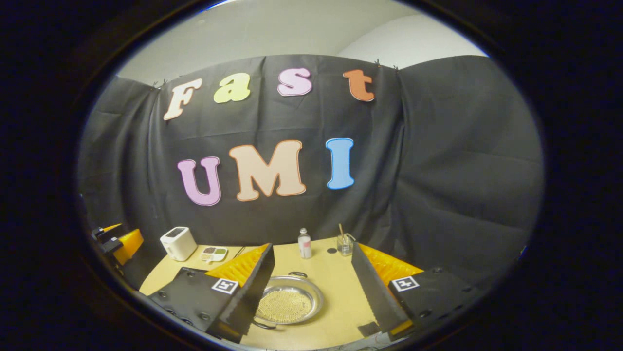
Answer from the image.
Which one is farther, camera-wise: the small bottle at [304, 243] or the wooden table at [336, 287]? small bottle
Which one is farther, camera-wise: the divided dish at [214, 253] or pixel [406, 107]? pixel [406, 107]
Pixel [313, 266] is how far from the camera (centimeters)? 63.1
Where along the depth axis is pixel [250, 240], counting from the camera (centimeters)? 80.4
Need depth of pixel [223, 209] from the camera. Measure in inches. 29.3
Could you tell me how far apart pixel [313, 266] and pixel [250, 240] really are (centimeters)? 40.8
